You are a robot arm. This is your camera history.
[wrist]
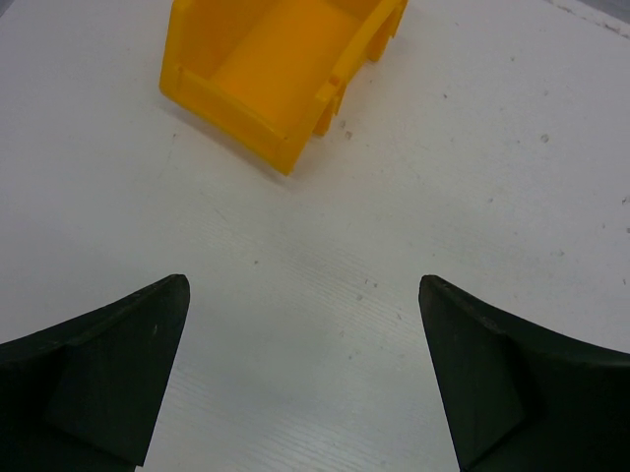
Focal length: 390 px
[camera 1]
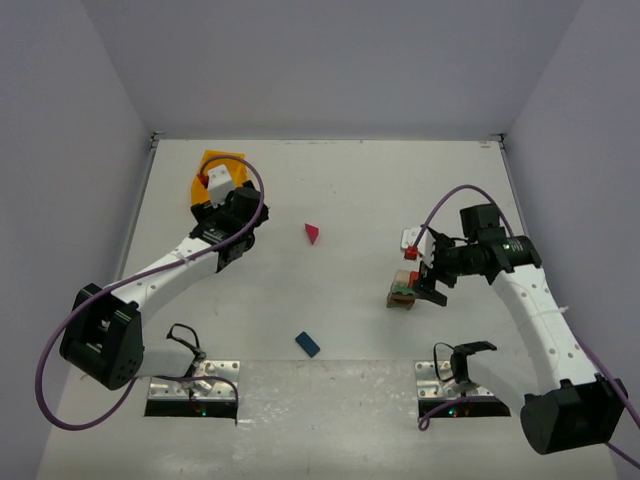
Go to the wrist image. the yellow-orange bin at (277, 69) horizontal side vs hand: left
